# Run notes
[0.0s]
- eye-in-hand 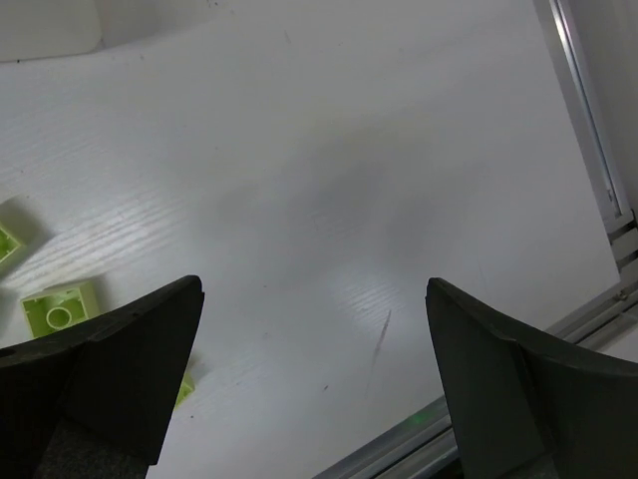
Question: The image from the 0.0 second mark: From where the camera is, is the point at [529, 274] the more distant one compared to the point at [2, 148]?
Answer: yes

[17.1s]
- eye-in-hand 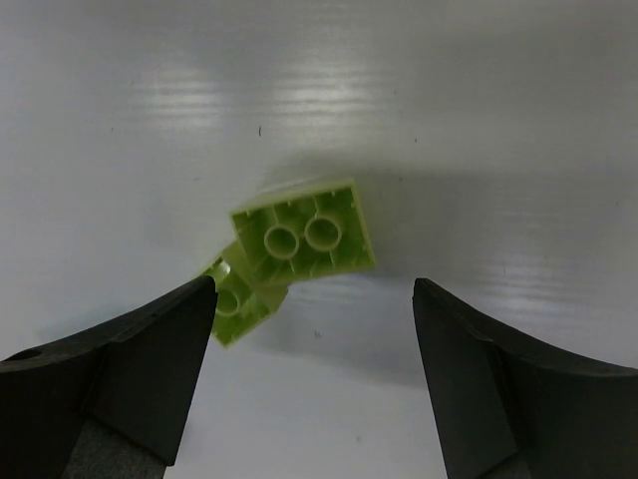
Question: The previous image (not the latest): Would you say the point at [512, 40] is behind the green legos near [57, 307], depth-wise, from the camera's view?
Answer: yes

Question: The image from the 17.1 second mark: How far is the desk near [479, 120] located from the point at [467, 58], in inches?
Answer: 0.8 inches

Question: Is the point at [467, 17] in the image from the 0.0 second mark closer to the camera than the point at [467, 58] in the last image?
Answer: no

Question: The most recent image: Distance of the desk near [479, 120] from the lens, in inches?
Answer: 5.3 inches

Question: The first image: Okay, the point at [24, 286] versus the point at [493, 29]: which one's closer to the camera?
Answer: the point at [24, 286]

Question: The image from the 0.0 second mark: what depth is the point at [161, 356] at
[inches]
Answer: 4.5 inches

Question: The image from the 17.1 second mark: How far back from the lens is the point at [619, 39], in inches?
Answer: 4.7 inches

